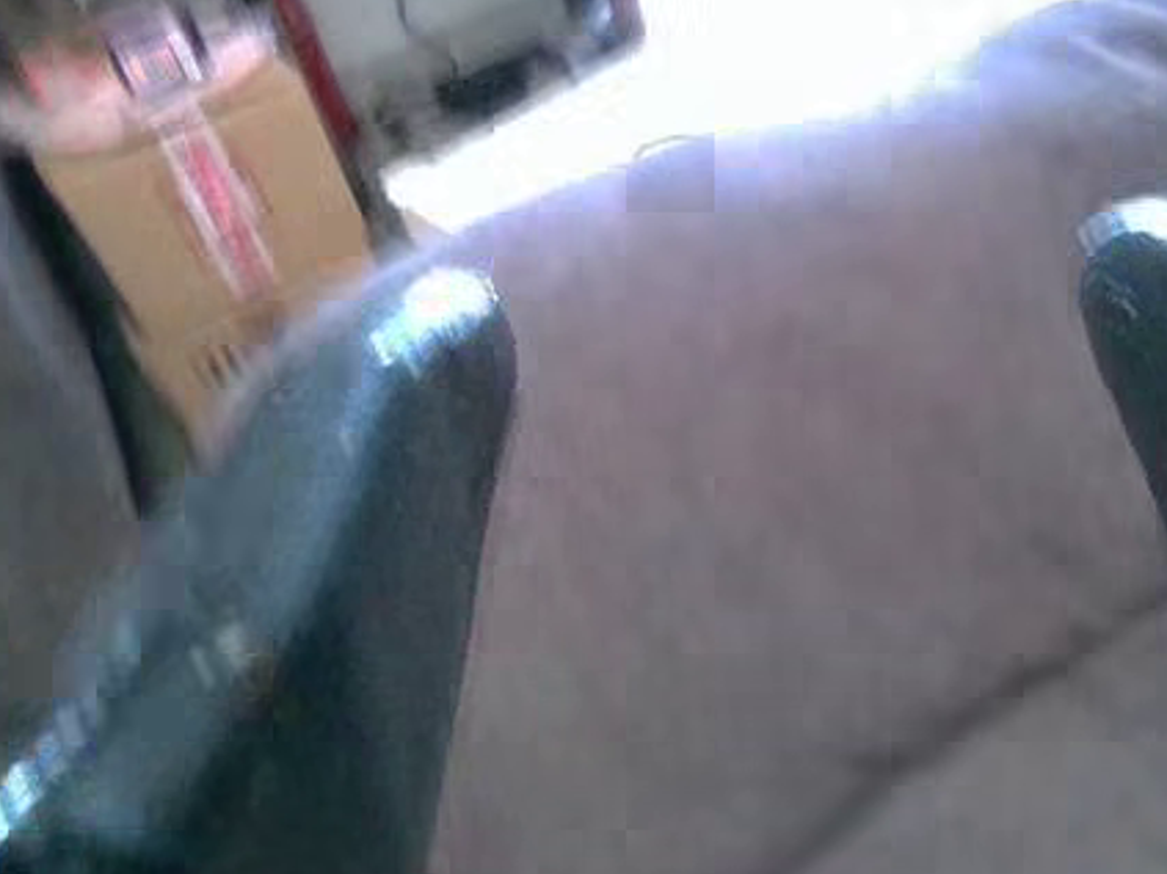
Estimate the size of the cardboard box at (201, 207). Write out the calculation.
True size ≈ 22.4 cm
Endpoints: (94, 253), (333, 153)
Apparent size = √((333 - 94)² + (253 - 153)²) = 259 px
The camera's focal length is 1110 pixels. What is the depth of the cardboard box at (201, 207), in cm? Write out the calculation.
Distance from the camera = focal length × true size / apparent size = 1110 × 22.4 / 259 = 96.0 cm
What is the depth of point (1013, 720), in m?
0.396
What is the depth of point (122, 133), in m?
0.944
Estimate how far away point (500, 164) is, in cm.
93.5
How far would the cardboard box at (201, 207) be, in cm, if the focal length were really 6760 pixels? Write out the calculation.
Distance from the camera = focal length × true size / apparent size = 6760 × 22.4 / 259 = 584.6 cm
